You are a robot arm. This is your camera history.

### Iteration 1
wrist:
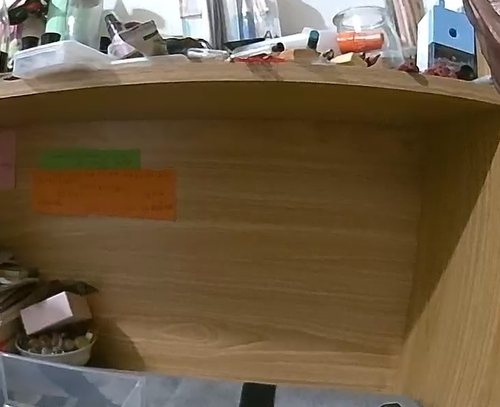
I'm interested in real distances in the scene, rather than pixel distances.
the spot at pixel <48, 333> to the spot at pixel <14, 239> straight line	16.0cm
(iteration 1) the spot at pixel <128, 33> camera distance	29.9cm

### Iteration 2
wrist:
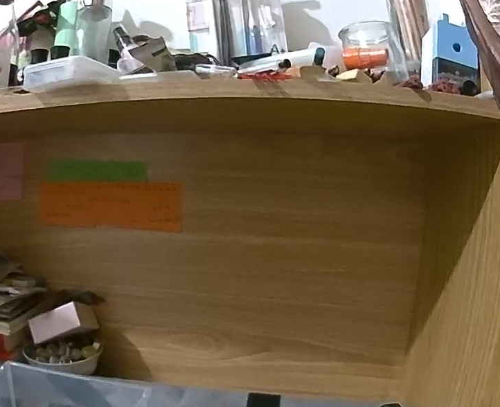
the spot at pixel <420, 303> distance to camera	50.7cm

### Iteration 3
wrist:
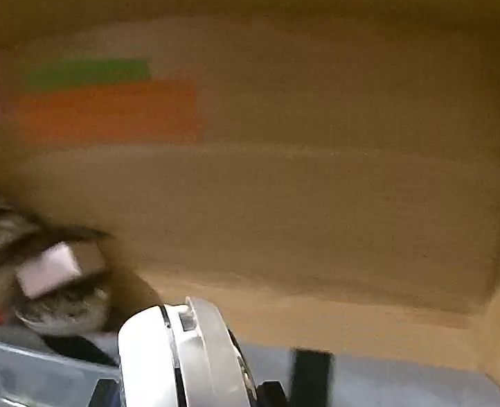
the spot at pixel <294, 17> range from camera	36.8cm

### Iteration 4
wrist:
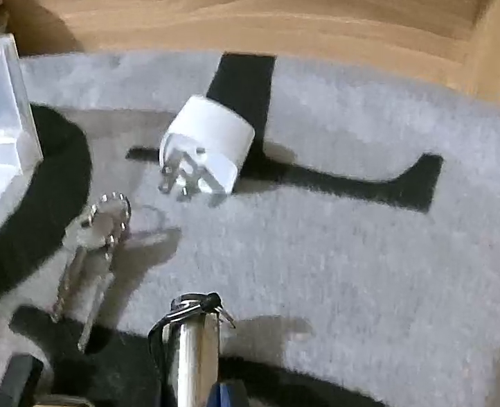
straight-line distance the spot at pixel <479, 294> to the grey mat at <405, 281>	3.8cm
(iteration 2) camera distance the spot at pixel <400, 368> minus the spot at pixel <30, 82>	21.8cm
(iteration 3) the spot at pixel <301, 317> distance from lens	45.6cm
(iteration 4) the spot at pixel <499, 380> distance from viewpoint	13.7cm
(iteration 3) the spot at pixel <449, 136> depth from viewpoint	37.8cm
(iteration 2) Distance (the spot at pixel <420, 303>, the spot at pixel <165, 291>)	33.5cm
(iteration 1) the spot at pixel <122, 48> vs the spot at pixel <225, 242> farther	The spot at pixel <225, 242>
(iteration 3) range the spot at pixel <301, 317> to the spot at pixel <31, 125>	36.9cm
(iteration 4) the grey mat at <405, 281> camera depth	17.2cm
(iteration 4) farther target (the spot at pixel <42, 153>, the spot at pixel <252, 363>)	The spot at pixel <42, 153>
